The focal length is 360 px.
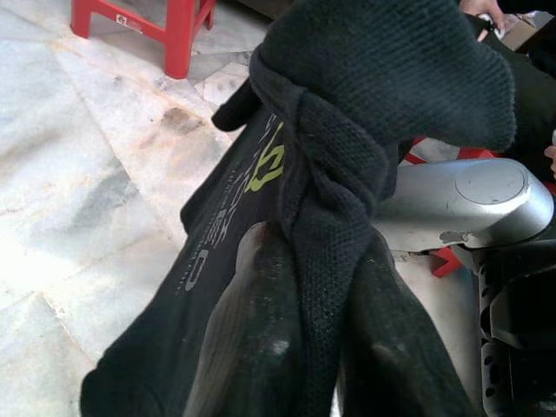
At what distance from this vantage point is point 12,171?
0.782m

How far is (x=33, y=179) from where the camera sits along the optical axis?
2.594 feet

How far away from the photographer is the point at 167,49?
1026mm

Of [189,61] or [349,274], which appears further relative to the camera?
[189,61]

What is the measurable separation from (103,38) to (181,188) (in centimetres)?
53.8

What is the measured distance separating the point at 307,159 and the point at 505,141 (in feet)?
0.139

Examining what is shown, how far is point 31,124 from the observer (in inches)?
33.25

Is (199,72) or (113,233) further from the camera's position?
(199,72)

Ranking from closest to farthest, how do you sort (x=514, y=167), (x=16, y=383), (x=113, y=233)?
(x=514, y=167) < (x=16, y=383) < (x=113, y=233)

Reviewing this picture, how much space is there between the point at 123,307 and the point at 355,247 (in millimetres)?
787

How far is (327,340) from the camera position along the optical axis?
6.1 cm

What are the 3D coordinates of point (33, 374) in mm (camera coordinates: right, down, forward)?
(-452, 303, 636)

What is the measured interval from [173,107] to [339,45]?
3.489 ft

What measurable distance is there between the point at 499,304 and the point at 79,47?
1169 millimetres

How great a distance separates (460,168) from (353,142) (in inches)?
11.18

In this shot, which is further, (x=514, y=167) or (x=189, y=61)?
(x=189, y=61)

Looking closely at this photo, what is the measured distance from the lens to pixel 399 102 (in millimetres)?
64

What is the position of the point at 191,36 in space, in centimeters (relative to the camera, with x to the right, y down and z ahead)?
(-26.5, -51.0, 102.8)

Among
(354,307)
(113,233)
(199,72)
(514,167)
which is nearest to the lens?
(354,307)

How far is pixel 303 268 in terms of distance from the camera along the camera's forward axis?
65 mm

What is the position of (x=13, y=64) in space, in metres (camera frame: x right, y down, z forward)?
(-0.686, -0.369, 0.892)

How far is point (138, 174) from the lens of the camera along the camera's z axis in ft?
2.946

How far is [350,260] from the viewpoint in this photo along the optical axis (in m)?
0.065
